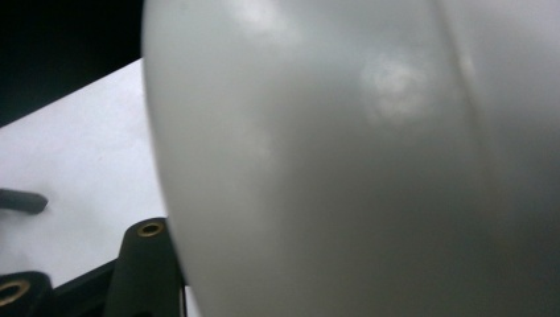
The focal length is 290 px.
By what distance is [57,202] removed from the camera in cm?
32.0

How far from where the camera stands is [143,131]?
0.394m

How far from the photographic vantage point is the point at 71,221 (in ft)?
1.004

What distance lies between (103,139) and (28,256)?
0.160 m

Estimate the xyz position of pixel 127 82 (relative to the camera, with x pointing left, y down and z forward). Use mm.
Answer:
(247, -123, 465)

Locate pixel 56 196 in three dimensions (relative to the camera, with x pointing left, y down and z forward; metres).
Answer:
(0.255, 0.044, 0.325)

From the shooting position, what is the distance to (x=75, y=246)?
0.948 feet

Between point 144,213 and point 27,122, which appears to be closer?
point 144,213

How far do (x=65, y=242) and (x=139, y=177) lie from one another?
0.317 feet

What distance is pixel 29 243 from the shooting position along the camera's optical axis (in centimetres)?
29.0

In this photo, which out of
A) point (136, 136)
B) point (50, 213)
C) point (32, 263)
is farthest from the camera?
point (136, 136)

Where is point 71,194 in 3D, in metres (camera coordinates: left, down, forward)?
(0.238, 0.042, 0.327)

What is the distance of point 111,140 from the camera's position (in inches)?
15.03

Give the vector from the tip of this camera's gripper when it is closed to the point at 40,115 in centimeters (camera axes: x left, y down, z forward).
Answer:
(35.3, -6.8, 29.7)

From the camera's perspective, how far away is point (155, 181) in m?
0.342

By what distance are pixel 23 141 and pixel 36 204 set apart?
13.4 centimetres

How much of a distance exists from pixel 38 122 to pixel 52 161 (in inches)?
3.46

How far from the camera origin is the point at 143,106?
0.428m

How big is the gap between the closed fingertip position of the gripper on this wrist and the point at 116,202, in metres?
0.288

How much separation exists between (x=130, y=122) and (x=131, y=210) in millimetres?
148

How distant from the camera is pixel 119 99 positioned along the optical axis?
0.437 metres

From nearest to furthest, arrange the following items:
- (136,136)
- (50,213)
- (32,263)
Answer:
(32,263) → (50,213) → (136,136)

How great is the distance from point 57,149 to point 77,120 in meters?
0.055

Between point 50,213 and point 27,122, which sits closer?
point 50,213

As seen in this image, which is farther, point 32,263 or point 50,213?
point 50,213

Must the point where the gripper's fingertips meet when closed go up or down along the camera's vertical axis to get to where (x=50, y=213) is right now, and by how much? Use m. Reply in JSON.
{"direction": "down", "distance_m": 0.054}
